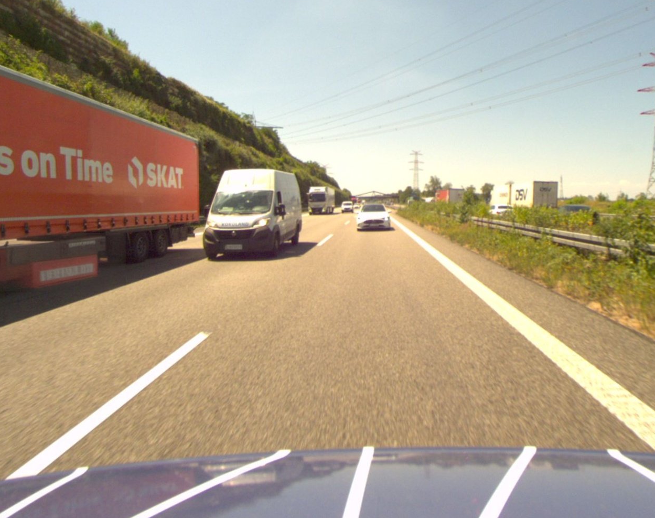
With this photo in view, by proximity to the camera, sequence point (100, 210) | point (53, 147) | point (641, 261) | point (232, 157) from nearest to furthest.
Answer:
1. point (641, 261)
2. point (53, 147)
3. point (100, 210)
4. point (232, 157)

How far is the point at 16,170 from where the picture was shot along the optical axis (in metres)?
9.02

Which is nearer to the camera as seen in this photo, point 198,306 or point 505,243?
point 198,306

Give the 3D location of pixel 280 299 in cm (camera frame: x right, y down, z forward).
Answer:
(-77, 68, 853)

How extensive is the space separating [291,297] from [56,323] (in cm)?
353

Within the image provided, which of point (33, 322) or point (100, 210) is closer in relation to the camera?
point (33, 322)

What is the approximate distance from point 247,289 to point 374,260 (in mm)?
4916

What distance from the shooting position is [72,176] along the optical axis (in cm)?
1063

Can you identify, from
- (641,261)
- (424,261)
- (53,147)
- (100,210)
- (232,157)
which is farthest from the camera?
(232,157)

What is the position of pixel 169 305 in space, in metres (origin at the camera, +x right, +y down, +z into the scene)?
(-2.59, 0.74, 8.37)

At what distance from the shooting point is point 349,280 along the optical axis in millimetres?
10191

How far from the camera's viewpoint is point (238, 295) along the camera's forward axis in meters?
9.11

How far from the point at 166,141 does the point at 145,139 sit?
1.36 metres

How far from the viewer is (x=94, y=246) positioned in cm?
1197

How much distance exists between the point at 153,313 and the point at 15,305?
2.99 m

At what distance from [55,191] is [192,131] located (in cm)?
3727

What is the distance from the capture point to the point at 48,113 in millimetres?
9789

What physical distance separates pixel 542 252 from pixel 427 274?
2.94 m

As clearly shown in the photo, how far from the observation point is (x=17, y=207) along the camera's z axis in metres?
9.11

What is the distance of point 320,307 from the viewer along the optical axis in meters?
7.88

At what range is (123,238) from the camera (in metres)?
13.2

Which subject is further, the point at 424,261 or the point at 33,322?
the point at 424,261

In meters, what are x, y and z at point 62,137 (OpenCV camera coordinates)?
(-5.46, -2.56, 10.24)
